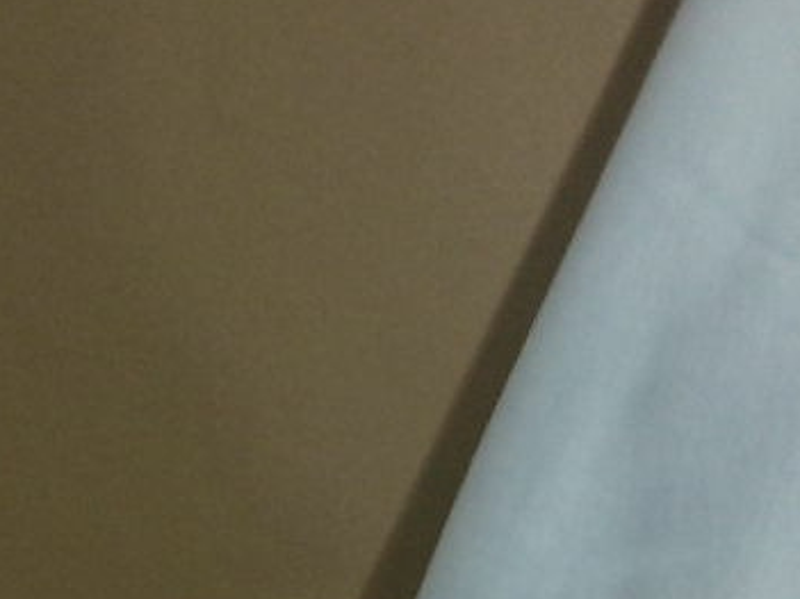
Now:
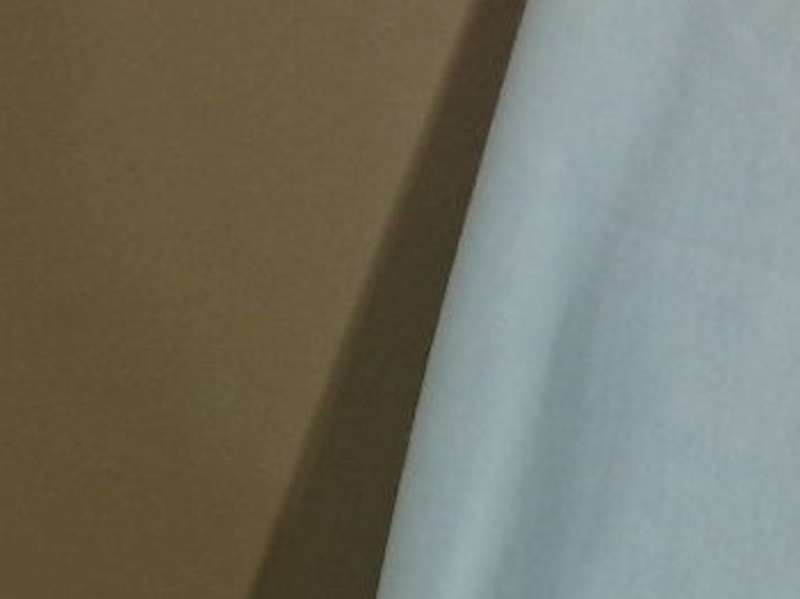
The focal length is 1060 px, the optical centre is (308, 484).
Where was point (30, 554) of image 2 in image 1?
out of view
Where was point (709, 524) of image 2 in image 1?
out of view
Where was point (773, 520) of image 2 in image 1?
out of view
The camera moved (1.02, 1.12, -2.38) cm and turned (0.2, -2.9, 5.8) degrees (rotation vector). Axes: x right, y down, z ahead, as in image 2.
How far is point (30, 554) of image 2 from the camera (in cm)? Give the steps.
Same point in image 1: out of view, so can't triangulate
Estimated depth ≈ 17.1 cm
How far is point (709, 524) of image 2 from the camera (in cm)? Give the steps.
Same point in image 1: out of view, so can't triangulate
Estimated depth ≈ 17.8 cm
